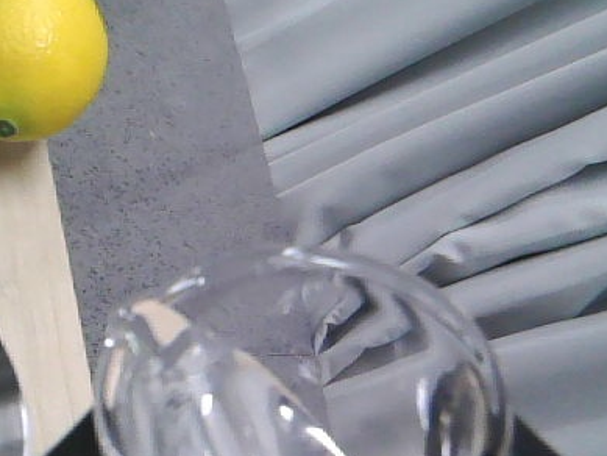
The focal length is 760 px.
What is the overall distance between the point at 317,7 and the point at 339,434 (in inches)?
24.92

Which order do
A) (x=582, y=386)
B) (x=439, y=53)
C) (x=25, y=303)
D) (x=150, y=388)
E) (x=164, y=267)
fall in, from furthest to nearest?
(x=439, y=53) > (x=582, y=386) > (x=164, y=267) > (x=25, y=303) > (x=150, y=388)

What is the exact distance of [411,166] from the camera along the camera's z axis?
0.644 metres

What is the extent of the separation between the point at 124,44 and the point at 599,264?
0.374 m

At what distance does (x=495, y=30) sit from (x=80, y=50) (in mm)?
450

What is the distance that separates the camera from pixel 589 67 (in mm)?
584

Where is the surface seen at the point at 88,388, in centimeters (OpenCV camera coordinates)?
(-9.6, 7.1, 34.1)

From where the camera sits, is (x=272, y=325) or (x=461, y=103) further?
(x=461, y=103)

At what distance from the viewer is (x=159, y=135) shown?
0.528 metres

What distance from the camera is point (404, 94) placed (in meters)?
0.675

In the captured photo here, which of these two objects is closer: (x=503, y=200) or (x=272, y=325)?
(x=272, y=325)

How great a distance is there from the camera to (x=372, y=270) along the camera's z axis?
0.345 feet

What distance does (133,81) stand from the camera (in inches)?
20.43

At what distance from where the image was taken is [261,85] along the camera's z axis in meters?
0.723

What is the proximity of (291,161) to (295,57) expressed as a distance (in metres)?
0.100

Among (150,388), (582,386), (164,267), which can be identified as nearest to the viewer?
(150,388)

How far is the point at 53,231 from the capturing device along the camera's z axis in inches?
14.04

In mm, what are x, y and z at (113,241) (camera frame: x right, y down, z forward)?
(-108, 7, 433)

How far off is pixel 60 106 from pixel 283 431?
9.03 inches

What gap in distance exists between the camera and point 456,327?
0.104 m

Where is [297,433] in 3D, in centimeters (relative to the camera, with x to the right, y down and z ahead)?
(-0.1, 3.2, 11.9)

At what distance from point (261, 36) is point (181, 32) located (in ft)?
0.407

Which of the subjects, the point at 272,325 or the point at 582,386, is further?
the point at 582,386
